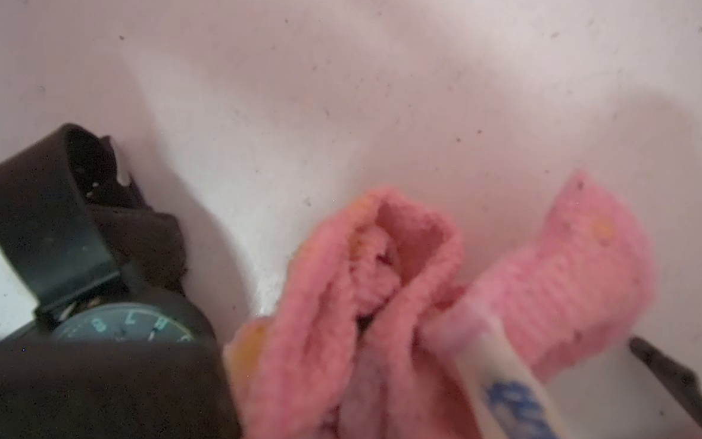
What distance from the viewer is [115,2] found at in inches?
4.48

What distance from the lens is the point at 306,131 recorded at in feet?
0.337

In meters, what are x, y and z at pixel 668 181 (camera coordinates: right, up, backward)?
(0.068, 0.008, -0.082)

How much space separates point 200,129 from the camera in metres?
0.111

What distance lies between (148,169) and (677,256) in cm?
13.4

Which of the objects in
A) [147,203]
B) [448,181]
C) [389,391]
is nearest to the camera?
[389,391]

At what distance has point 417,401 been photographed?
73 millimetres

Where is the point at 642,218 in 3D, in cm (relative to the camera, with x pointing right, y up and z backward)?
(6.3, 0.0, -8.4)

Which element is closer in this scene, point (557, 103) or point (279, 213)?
point (557, 103)

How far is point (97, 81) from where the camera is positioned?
0.119 meters

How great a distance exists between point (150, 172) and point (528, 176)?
0.336 ft

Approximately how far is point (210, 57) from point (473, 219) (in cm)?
8.0

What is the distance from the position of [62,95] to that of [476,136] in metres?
0.123

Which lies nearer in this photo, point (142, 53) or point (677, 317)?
point (677, 317)

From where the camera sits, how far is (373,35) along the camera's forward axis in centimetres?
9.4

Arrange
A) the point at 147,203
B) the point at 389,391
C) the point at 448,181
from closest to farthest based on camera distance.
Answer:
the point at 389,391, the point at 448,181, the point at 147,203

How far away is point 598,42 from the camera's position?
0.081 metres

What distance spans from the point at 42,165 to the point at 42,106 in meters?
0.042

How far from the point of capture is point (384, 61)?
0.094 m

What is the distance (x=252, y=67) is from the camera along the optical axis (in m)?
0.104

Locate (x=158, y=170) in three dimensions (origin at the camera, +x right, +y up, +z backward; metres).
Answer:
(-0.055, 0.014, -0.117)

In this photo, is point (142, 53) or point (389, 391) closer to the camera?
point (389, 391)
